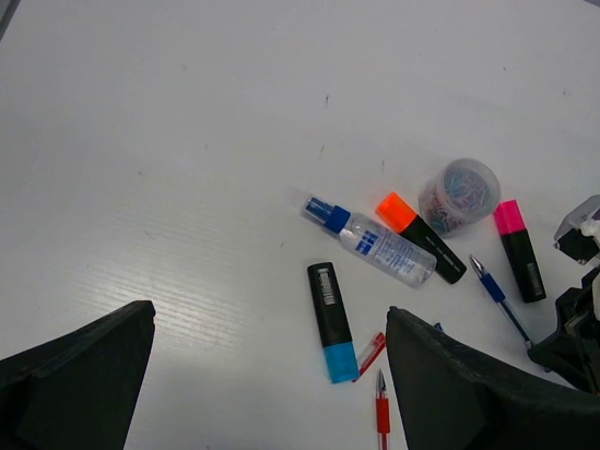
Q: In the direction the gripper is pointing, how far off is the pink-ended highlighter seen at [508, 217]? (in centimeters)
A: ~23.0 centimeters
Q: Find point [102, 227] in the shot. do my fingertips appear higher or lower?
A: lower
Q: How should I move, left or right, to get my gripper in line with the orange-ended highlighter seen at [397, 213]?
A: right
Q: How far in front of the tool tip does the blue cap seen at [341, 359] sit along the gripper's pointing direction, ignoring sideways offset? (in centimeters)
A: ~8.9 centimeters
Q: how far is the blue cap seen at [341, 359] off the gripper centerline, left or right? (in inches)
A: right by 2.1 inches
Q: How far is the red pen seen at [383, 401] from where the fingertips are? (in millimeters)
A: ~266 millimeters
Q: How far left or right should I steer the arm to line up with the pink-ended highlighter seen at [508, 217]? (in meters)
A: right by 0.230 meters
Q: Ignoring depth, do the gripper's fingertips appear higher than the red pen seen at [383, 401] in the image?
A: yes
